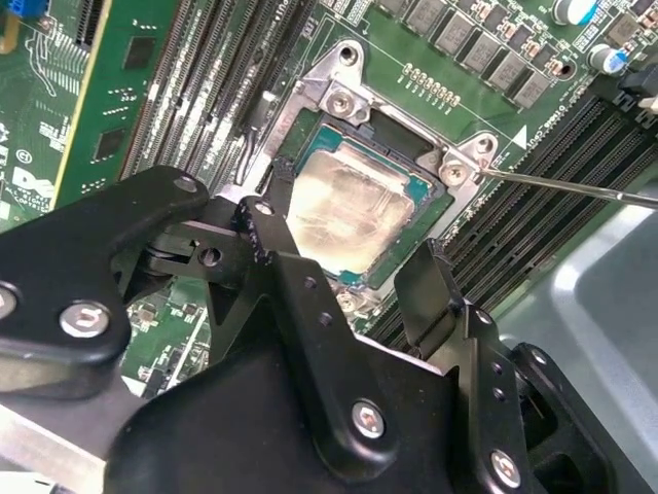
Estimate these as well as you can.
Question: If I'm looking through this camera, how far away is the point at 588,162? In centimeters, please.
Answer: 14.2cm.

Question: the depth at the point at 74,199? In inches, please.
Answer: 4.9in.

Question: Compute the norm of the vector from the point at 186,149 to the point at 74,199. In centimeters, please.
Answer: 3.8cm.

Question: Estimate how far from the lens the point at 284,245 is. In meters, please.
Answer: 0.101m.

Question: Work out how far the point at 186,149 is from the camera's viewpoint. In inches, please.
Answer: 5.6in.

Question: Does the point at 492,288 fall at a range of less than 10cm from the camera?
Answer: No.

